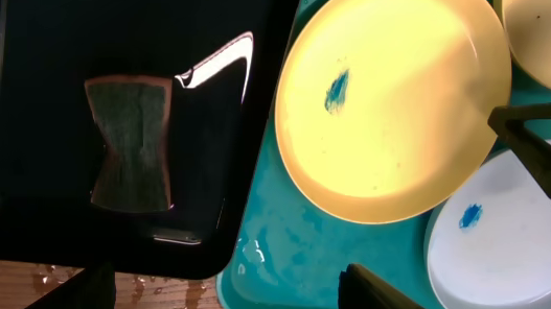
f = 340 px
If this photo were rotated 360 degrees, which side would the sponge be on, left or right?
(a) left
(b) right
a

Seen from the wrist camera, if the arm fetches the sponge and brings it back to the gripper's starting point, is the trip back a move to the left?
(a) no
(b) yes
a

